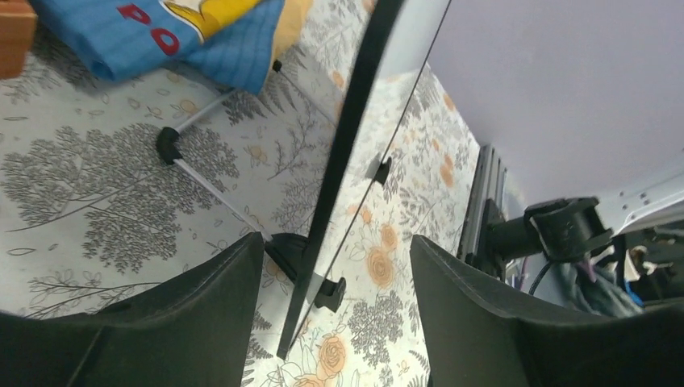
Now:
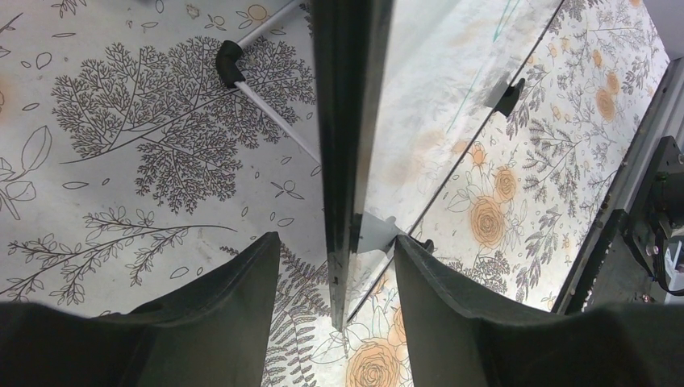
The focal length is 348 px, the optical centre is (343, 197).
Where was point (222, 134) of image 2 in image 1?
[162, 202]
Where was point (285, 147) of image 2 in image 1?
[217, 212]
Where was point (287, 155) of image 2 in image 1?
[219, 218]
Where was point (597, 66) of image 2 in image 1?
[436, 150]
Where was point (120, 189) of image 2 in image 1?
[67, 254]
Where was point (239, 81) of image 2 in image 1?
[178, 158]
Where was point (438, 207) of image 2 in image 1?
[342, 257]
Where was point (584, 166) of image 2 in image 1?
[441, 221]
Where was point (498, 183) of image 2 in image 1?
[383, 236]
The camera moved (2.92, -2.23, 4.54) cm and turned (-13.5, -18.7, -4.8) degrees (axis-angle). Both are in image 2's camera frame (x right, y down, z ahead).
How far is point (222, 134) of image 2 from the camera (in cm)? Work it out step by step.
Match in image 1: (162, 202)
Lens distortion: small
With the camera's turn undone = (162, 202) rotated by (13.5, 18.7, 4.8) degrees = (290, 112)
Parallax in x = 290 - 222 = 68 px
Pixels from centre = 290 - 343 = -53 px
Depth = (focal length * move right - pixels from centre * move ahead) / parallax = (348 * 2.92 - (-53) * 4.54) / 68 = (1016.16 - (-240.62)) / 68 = 1256.78 / 68 = 18.5 cm
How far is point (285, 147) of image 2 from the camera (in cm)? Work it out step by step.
Match in image 1: (217, 212)
Lens distortion: small
With the camera's turn undone = (217, 212) rotated by (13.5, 18.7, 4.8) degrees = (337, 125)
Parallax in x = 337 - 285 = 52 px
Pixels from centre = 337 - 343 = -6 px
Depth = (focal length * move right - pixels from centre * move ahead) / parallax = (348 * 2.92 - (-6) * 4.54) / 52 = (1016.16 - (-27.24)) / 52 = 1043.4 / 52 = 20.1 cm
